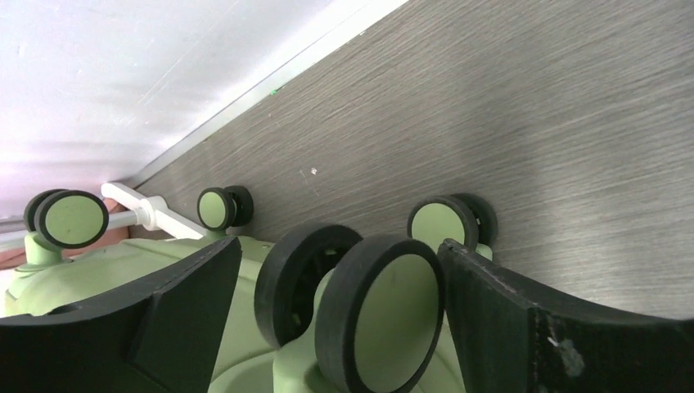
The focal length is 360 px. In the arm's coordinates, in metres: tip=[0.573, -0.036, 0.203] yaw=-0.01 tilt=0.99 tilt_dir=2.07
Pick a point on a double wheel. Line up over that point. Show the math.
Double wheel: pixel (376, 314)
Where the gripper would land: (335, 243)
Gap right in the image ≈ 0.040 m
Gap up in the image ≈ -0.011 m
Image right, in the arm's axes = (cos(yaw), sin(yaw)) = (cos(-0.01), sin(-0.01)) = (1.000, -0.010)
Image up, in the arm's axes = (-sin(yaw), cos(yaw)) = (0.010, 1.000)
Move = gap right × image right + gap up × image up = 0.040 × (1.000, -0.010) + (-0.011) × (0.010, 1.000) = (0.040, -0.011) m
New position = tip + move = (0.573, -0.036) + (0.040, -0.011) = (0.613, -0.047) m
Distance to move = √(0.040² + (-0.011)²) = 0.041 m
Lined up to begin with (within 0.02 m)? 0.041 ≥ 0.02, so no
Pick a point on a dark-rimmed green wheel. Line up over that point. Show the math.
Dark-rimmed green wheel: pixel (70, 219)
Where the gripper would land: (335, 243)
Gap right in the image ≈ -0.299 m
Gap up in the image ≈ -0.007 m (as if seen from straight overhead; perspective puts the point's pixel above the landing spot)
Image right, in the arm's axes = (cos(yaw), sin(yaw)) = (cos(-0.01), sin(-0.01)) = (1.000, -0.010)
Image up, in the arm's axes = (-sin(yaw), cos(yaw)) = (0.010, 1.000)
Move = gap right × image right + gap up × image up = -0.299 × (1.000, -0.010) + (-0.007) × (0.010, 1.000) = (-0.299, -0.004) m
New position = tip + move = (0.573, -0.036) + (-0.299, -0.004) = (0.274, -0.040) m
Distance to move = √((-0.299)² + (-0.004)²) = 0.299 m
Lined up to begin with (within 0.02 m)? 0.299 ≥ 0.02, so no
